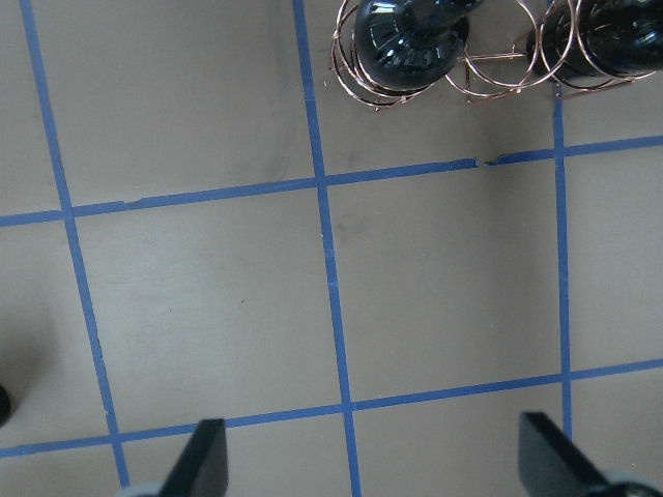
does the camera sit more than 36 centimeters from pixel (442, 255)
Yep
Find the real distance, not the image one, between pixel (478, 272) and pixel (606, 261).
14 centimeters
Does pixel (478, 272) fall at a range of less than 100 centimeters from the camera?
Yep
